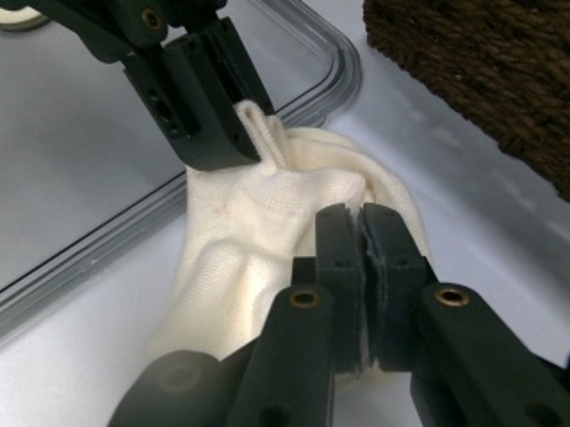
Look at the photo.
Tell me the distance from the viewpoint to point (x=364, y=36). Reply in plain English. In this image, the depth of point (x=364, y=36) is roughly 17.6 centimetres.
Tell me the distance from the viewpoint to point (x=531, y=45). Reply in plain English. In this image, the depth of point (x=531, y=45) is roughly 11.2 centimetres.
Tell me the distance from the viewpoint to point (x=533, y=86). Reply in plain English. In this image, the depth of point (x=533, y=86) is roughly 11.7 centimetres.
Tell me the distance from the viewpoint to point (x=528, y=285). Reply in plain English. In this image, the depth of point (x=528, y=285) is roughly 11.9 centimetres.
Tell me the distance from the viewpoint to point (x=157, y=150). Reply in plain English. In this image, the depth of point (x=157, y=150) is roughly 15.6 centimetres.
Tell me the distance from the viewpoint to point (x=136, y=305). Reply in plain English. In this image, the depth of point (x=136, y=305) is roughly 13.0 centimetres.
